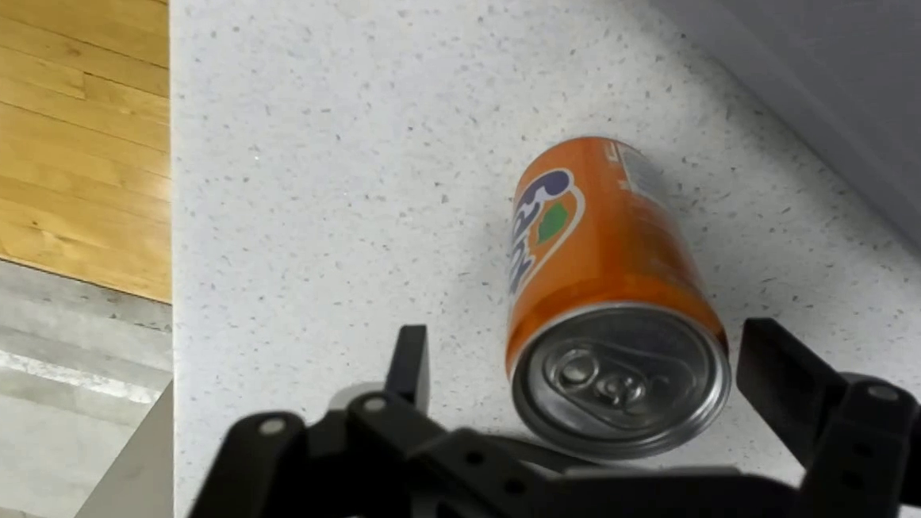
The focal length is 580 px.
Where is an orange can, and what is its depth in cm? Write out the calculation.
Position in the image: (616, 351)
Edges: (508, 322), (697, 276)
Size in pixels = √((697 − 508)² + (322 − 276)²) = 195 px
Real size ≈ 4.9 cm
Distance = focal length × real size / size in pixels = 580 × 4.9 / 195 = 14.6 cm
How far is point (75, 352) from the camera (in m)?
1.52
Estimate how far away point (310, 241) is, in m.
0.25
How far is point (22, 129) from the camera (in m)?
1.19
